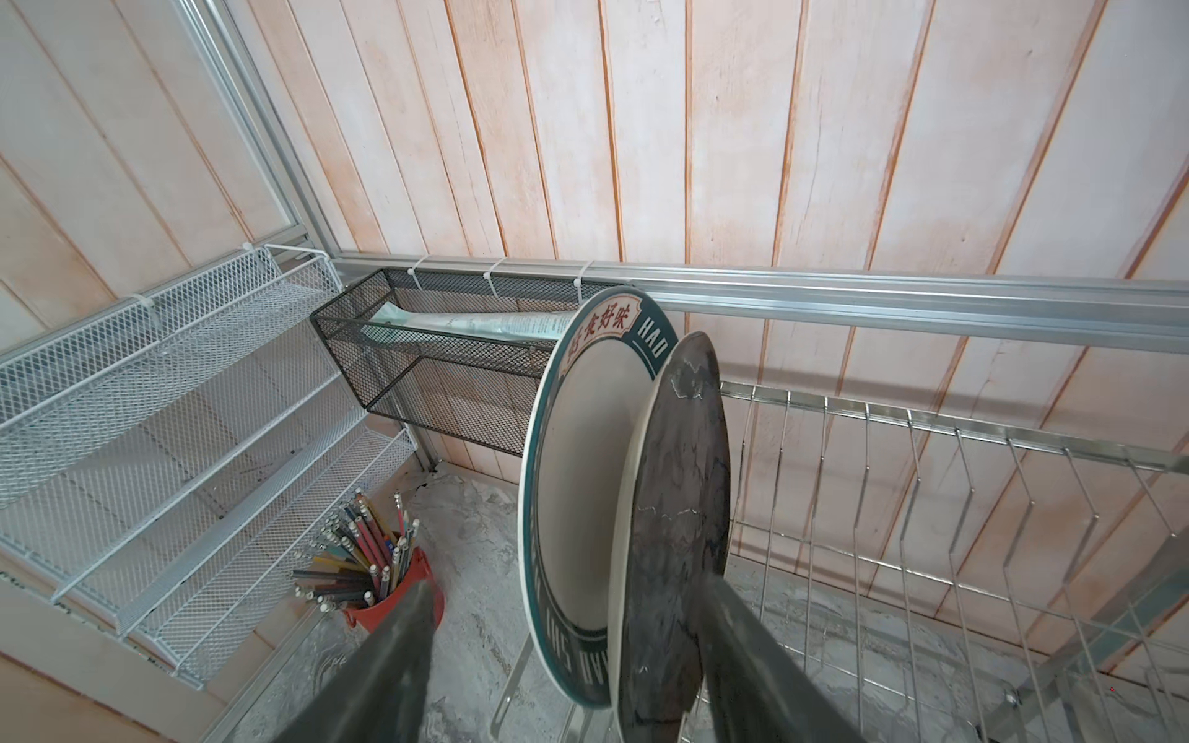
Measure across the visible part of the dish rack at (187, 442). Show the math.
True size: about 33.3 cm
Edge pixels: (119, 303), (264, 615)
Apparent size = sqrt((264 - 119)^2 + (615 - 303)^2) = 344 px
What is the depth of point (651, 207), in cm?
38.4
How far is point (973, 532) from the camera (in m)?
0.410
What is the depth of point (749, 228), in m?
0.357
